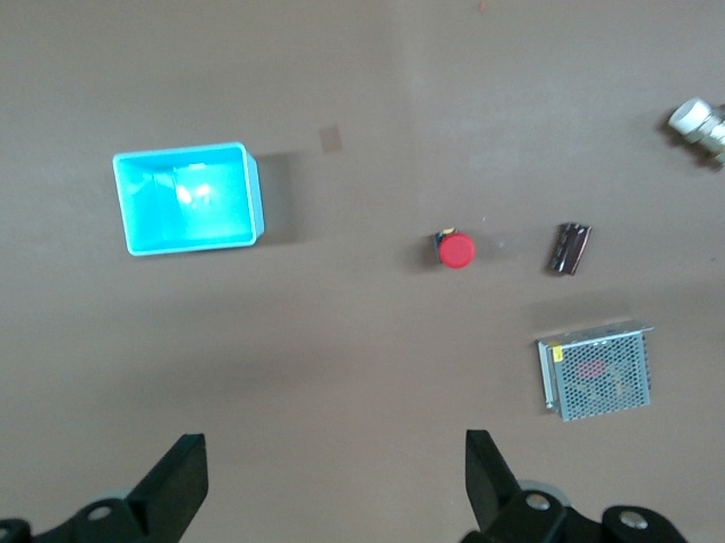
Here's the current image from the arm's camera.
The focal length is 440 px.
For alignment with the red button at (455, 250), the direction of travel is right.
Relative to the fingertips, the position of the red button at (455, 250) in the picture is higher.
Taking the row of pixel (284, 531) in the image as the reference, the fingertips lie above it.
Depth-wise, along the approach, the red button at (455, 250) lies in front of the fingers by 31.5 centimetres.
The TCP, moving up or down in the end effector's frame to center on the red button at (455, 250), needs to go 6.3 centimetres up.
